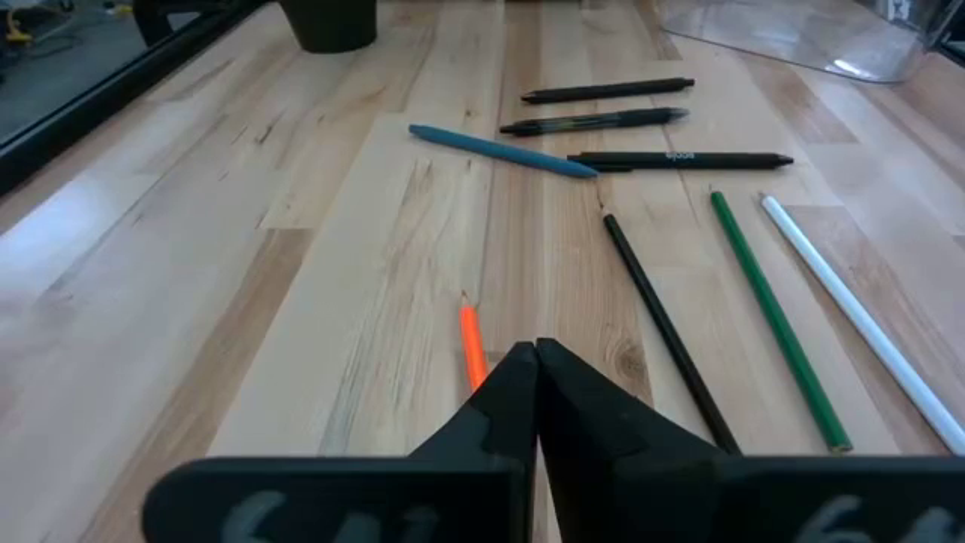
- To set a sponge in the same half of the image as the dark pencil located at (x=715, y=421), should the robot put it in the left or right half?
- right
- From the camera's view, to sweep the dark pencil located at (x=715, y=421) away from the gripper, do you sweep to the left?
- no
